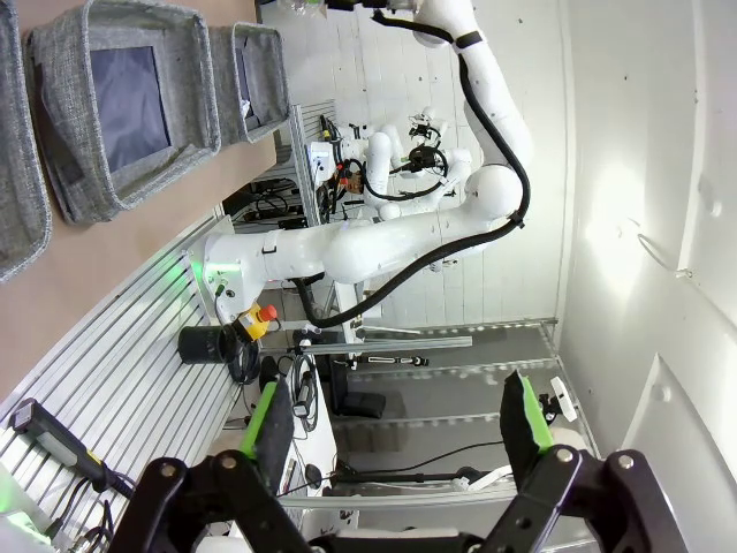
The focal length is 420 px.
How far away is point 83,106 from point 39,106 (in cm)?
6.1

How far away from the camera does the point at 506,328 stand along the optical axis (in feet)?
13.09

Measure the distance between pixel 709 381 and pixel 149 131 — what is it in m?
2.33

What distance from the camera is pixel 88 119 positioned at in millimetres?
289

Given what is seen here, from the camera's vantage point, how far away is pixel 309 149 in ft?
6.04

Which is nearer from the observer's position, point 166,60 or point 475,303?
point 166,60

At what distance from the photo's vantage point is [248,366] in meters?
1.05

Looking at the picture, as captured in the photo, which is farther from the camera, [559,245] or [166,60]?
[559,245]

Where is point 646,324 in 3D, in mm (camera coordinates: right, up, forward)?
(1710, -261, 2213)

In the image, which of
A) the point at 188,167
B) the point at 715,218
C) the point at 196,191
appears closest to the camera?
the point at 188,167

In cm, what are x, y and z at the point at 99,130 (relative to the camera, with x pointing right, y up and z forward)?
(-24.2, 13.5, 29.8)

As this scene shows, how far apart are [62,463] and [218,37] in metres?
0.69

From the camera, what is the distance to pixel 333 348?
123.2 cm

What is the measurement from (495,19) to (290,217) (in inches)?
94.73

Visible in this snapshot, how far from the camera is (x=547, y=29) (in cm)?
279.6

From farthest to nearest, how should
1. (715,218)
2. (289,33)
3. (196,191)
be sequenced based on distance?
1. (289,33)
2. (715,218)
3. (196,191)

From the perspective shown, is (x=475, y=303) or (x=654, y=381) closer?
(x=654, y=381)

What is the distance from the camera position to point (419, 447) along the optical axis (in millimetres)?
3003

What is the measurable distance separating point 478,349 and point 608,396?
134.9 cm

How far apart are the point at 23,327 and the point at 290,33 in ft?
11.52

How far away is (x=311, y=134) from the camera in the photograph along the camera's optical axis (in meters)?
2.01

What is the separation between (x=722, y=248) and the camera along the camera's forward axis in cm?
144.7

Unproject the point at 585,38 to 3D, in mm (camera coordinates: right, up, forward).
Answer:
(1623, 1856, 2509)
